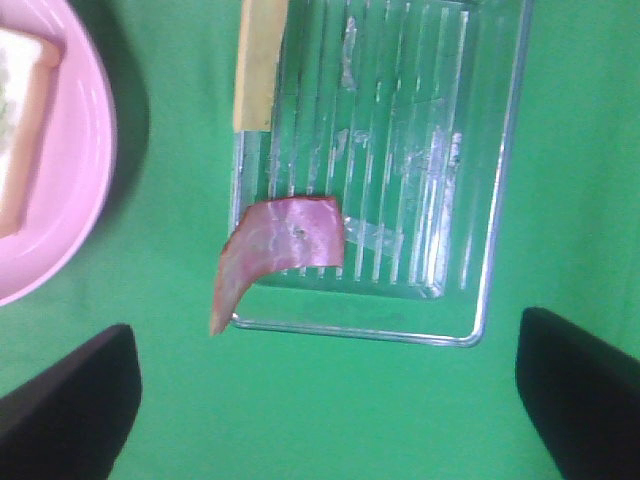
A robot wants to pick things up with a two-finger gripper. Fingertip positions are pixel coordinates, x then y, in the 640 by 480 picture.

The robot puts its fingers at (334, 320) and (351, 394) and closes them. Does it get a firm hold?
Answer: No

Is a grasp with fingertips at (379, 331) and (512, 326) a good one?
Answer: Yes

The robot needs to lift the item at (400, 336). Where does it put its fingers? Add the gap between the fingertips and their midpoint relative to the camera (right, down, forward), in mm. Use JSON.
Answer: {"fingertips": [[416, 363], [419, 294]], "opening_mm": 42, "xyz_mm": [58, 63, 294]}

